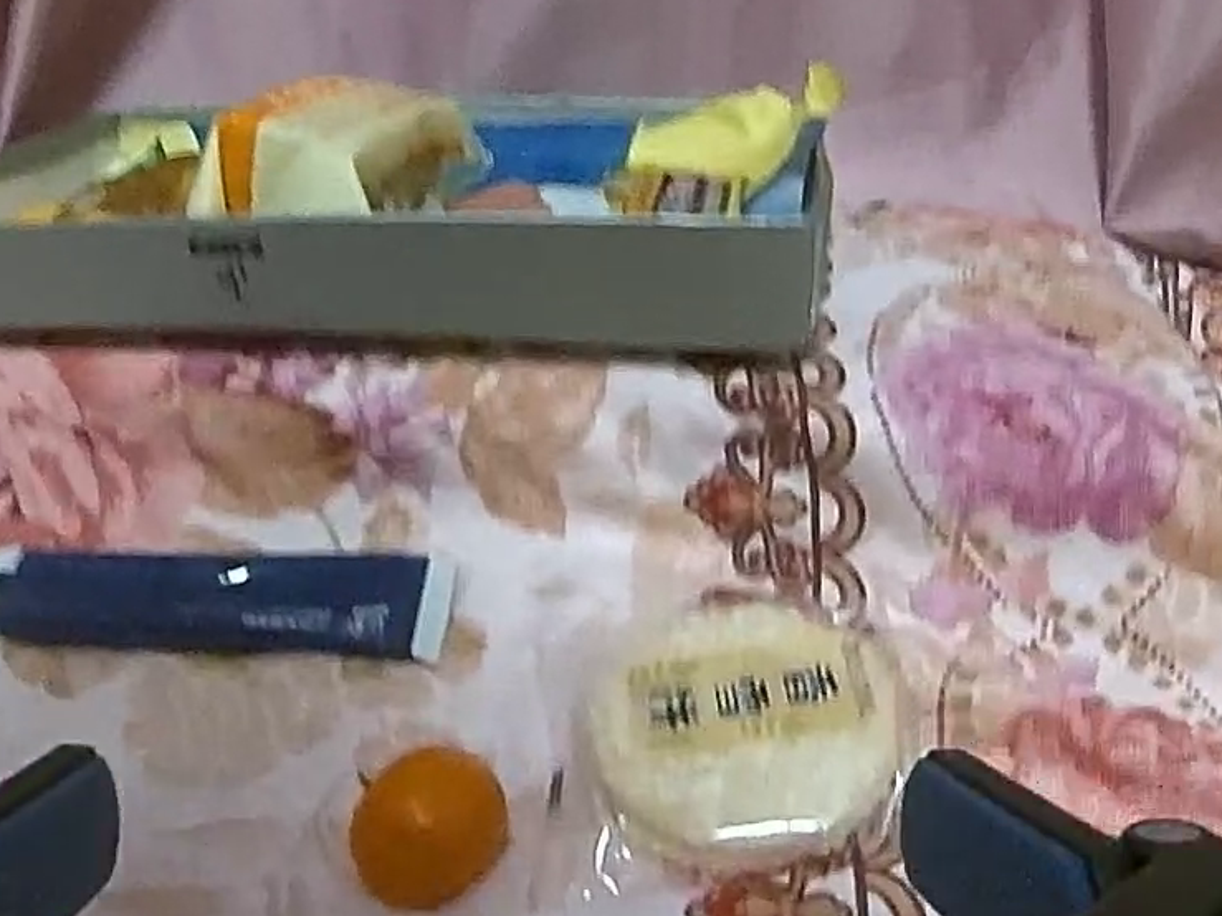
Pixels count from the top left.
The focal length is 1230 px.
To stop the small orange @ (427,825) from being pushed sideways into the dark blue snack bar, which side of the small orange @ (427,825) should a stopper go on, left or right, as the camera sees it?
Left.
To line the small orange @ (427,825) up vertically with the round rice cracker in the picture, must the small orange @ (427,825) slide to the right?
Yes.
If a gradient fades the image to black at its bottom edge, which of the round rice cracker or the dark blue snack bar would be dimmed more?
The round rice cracker.
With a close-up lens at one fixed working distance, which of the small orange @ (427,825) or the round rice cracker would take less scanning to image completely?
The small orange.
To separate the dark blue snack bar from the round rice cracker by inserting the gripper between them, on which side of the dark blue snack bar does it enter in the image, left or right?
Right.
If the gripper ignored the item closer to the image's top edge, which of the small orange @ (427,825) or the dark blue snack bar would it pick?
The small orange.
